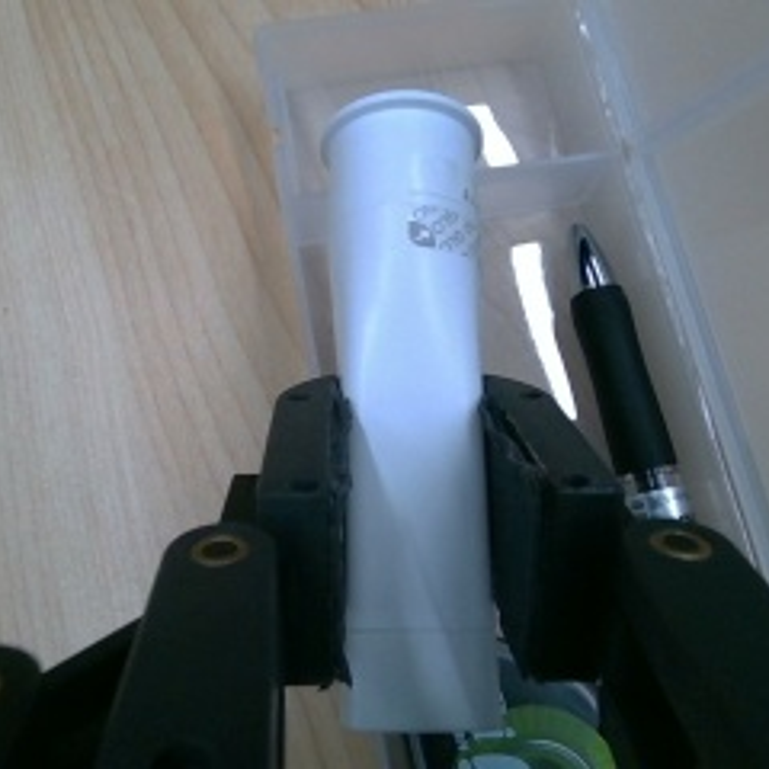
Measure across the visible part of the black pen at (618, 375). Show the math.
Actual span ≈ 1.0 cm
Edge pixels: (593, 383), (645, 368)
Apparent span = sqrt((645 - 593)^2 + (383 - 368)^2) = 54 px
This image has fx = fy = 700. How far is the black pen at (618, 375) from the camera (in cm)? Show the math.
Depth = focal length * actual span / apparent span = 700 * 1.0 / 54 = 13.0 cm
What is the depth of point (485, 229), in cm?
15.9
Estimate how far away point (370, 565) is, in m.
0.077
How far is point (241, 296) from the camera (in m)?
0.153
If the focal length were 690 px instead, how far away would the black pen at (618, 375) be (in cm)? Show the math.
Depth = focal length * actual span / apparent span = 690 * 1.0 / 54 = 12.8 cm
